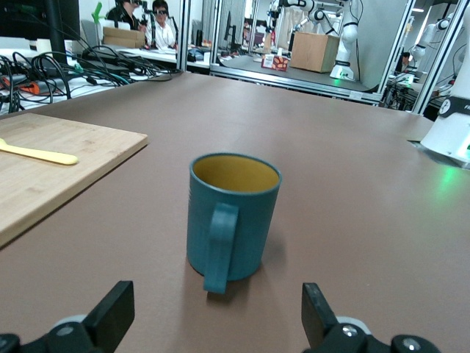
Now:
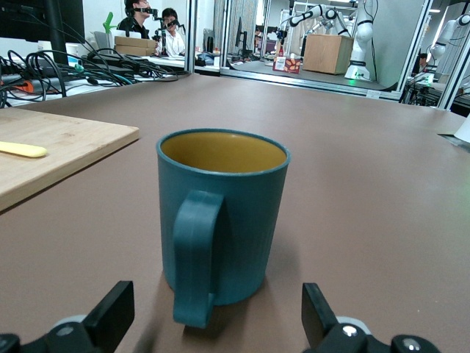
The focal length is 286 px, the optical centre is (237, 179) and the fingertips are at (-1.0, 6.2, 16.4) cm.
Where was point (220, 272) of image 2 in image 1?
[232, 258]
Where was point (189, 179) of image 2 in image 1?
[216, 196]
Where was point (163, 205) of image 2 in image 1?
[193, 211]
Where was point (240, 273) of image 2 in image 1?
[245, 259]
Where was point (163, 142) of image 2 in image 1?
[194, 165]
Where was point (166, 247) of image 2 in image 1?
[194, 240]
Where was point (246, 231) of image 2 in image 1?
[251, 231]
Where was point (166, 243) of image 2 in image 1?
[194, 238]
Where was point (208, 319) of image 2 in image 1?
[225, 289]
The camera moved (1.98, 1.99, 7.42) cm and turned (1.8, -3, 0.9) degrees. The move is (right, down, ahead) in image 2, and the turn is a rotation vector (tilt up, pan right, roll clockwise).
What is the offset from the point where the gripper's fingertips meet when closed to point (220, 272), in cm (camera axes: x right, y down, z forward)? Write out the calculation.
In image 1: (232, 258)
Lens distortion: small
With the camera's turn undone = (232, 258) rotated by (-1.8, 3, -0.9) degrees = (248, 268)
Disparity in x = 248 - 220 = 28 px
Pixels from centre = 248 - 237 = 11 px
Depth = (focal length * move right - pixels from centre * move ahead) / disparity = (286 * 1.98 - 11 * 7.42) / 28 = (566.28 - 81.62) / 28 = 484.66 / 28 = 17.3 cm
Right of the camera = (x - centre x) * depth / focal length = (220 - 237) * 17.3 / 286 = -1.0 cm
Down from the camera = (y - centre y) * depth / focal length = (272 - 179) * 17.3 / 286 = 5.6 cm
Offset = (right, down, depth) - fingertips = (-1.0, 5.6, 17.3) - (-1.0, 6.2, 16.4) = (0.0, -0.6, 0.9) cm
Between the fingers? maybe
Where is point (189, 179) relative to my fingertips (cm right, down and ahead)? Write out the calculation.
In image 1: (216, 196)
Lens distortion: small
With the camera's turn undone = (216, 196) rotated by (-1.8, 3, -0.9) degrees = (231, 205)
Disparity in x = 231 - 189 = 42 px
Pixels from centre = 231 - 237 = -6 px
Depth = (focal length * move right - pixels from centre * move ahead) / disparity = (286 * 1.98 - (-6) * 7.42) / 42 = (566.28 - (-44.52)) / 42 = 610.8 / 42 = 14.5 cm
Right of the camera = (x - centre x) * depth / focal length = (189 - 237) * 14.5 / 286 = -2.4 cm
Down from the camera = (y - centre y) * depth / focal length = (179 - 179) * 14.5 / 286 = 0.0 cm
Offset = (right, down, depth) - fingertips = (-2.4, 0.0, 14.5) - (-1.0, 6.2, 16.4) = (-1.4, -6.2, -1.9) cm
Between the fingers? no
